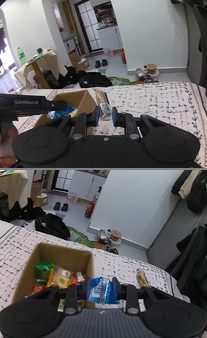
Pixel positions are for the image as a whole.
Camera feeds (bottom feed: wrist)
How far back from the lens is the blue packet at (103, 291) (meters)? 0.135 m
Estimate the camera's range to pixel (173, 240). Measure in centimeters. 105.0 cm
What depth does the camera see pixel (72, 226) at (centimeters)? 139.7 cm
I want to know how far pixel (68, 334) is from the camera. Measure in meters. 0.039 m
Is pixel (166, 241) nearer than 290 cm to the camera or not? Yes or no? yes
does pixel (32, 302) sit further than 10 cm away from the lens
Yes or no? no
